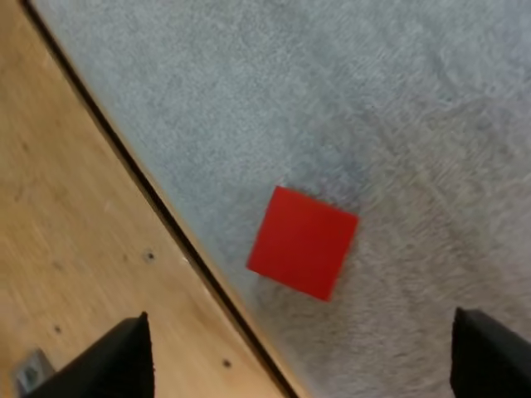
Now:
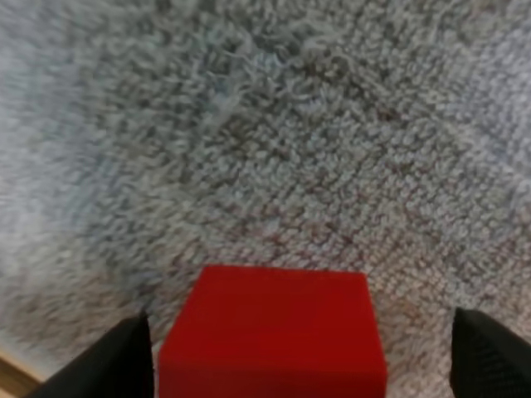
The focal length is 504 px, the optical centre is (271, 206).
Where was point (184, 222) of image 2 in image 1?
[285, 165]
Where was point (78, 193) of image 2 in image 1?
[244, 136]
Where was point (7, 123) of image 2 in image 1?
[227, 97]
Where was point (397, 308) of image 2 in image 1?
[366, 238]
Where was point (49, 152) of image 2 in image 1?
[240, 115]
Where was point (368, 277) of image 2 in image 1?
[358, 218]
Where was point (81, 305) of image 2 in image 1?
[220, 189]
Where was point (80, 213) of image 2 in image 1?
[240, 146]
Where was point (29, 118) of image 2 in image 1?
[238, 98]
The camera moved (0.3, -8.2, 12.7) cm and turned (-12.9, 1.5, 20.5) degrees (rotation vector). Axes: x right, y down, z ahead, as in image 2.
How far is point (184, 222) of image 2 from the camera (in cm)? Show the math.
Same point in image 1: (285, 165)
Lens distortion: small
With the camera's turn undone = (285, 165) rotated by (12.9, -1.5, -20.5) degrees = (236, 49)
Shift in y = 49 - 222 = -173 px
Pixels from centre = 49 - 206 = -157 px
Depth = (focal length * move down - pixels from centre * move ahead) / shift = (504 * (-8.2) - (-157) * 12.7) / (-173) = (-4132.8 - (-1993.9)) / (-173) = -2138.9 / (-173) = 12.4 cm
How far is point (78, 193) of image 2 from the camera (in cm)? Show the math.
Same point in image 1: (244, 136)
Lens distortion: small
With the camera's turn undone = (244, 136) rotated by (12.9, -1.5, -20.5) degrees = (184, 34)
Shift in y = 34 - 193 = -159 px
Pixels from centre = 34 - 206 = -172 px
Depth = (focal length * move down - pixels from centre * move ahead) / shift = (504 * (-8.2) - (-172) * 12.7) / (-159) = (-4132.8 - (-2184.4)) / (-159) = -1948.4 / (-159) = 12.3 cm
